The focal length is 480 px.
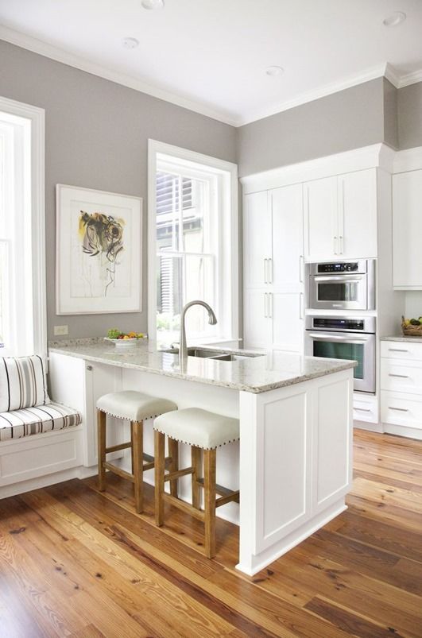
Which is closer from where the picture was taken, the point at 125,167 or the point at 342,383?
the point at 342,383

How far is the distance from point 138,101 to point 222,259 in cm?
180

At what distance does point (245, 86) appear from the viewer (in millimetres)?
4336

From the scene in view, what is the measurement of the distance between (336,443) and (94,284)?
2.31m

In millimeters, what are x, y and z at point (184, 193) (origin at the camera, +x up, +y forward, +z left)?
(1290, 4887, 269)

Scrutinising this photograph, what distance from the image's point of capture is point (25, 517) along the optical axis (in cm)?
268

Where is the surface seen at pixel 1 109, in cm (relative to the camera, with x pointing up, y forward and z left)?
(145, 330, 145)

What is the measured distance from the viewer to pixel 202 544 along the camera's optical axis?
93.0 inches

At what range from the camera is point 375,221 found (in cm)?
412

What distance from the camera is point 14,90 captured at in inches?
133

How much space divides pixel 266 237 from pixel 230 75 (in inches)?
63.0

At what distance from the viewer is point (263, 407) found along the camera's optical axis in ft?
6.83

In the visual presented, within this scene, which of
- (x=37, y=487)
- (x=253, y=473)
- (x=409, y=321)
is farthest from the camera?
(x=409, y=321)

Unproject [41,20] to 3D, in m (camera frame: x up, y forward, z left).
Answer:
(2.02, 3.22, 1.15)

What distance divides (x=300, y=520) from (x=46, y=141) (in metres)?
3.12

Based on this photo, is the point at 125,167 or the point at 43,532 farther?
the point at 125,167

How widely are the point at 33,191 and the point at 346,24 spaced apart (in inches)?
99.0

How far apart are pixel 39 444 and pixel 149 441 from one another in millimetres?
694

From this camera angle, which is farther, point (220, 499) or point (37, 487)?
point (37, 487)

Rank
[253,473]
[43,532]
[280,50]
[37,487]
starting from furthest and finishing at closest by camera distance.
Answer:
[280,50]
[37,487]
[43,532]
[253,473]

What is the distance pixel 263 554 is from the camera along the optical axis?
2.18 meters

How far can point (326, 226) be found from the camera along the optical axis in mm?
4469

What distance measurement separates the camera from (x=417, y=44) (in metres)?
3.64
